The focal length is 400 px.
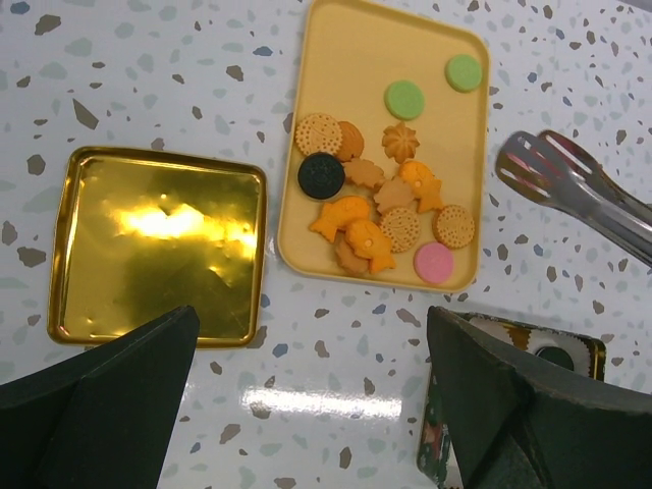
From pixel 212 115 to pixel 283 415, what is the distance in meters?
0.30

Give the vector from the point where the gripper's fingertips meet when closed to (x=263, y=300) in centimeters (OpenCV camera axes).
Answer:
(-5.9, 2.6, 23.7)

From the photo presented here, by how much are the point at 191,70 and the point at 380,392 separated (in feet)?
1.23

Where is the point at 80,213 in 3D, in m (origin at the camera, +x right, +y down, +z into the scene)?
(-0.226, -0.031, 0.353)

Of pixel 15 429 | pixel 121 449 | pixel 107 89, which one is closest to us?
pixel 15 429

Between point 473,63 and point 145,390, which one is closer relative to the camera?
point 145,390

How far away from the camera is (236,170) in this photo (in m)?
0.39

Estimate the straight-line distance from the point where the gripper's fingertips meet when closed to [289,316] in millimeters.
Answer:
248

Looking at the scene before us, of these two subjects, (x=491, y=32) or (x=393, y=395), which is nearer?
(x=393, y=395)

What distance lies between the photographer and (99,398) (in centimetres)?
8.4

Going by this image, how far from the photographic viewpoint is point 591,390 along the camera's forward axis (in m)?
0.07

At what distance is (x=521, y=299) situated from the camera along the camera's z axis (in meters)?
0.46

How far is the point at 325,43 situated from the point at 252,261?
25.0 cm

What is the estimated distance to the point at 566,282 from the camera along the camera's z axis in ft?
1.56

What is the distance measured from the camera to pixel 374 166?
410 millimetres

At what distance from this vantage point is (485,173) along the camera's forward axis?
44.9 centimetres

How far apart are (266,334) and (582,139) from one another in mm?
461

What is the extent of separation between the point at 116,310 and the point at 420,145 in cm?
34.9

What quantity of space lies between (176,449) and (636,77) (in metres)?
0.72

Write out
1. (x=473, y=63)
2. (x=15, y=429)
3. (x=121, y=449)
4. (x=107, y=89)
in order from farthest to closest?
1. (x=473, y=63)
2. (x=107, y=89)
3. (x=121, y=449)
4. (x=15, y=429)

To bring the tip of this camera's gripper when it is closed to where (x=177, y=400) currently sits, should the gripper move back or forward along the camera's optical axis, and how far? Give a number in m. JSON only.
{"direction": "back", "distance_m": 0.020}

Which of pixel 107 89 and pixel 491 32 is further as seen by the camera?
pixel 491 32

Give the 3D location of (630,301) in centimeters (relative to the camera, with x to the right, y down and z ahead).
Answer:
(37.6, 6.7, 49.6)

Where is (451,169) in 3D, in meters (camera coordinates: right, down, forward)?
(0.135, -0.089, 0.449)

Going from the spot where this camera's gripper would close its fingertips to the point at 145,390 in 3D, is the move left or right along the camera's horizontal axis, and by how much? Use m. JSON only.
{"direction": "left", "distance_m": 0.042}

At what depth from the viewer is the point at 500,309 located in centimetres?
44.9

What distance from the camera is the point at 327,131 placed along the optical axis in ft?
1.30
